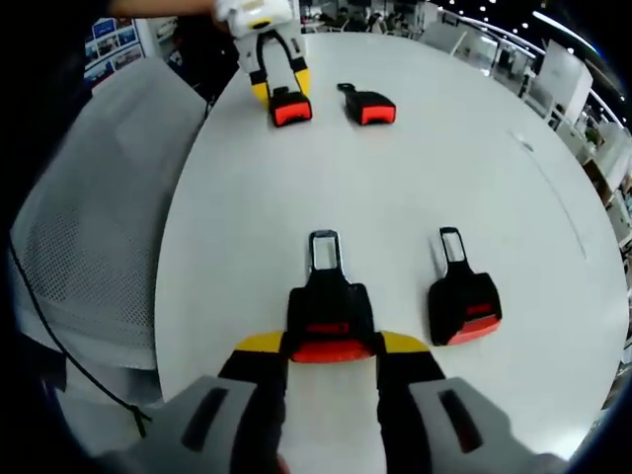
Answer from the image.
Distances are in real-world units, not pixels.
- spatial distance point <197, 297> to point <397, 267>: 15.4cm
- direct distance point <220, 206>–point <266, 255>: 7.3cm
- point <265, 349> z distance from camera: 8.5cm
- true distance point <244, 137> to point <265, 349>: 24.4cm
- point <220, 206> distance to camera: 17.8cm
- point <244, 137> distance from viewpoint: 22.9cm
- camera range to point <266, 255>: 15.3cm
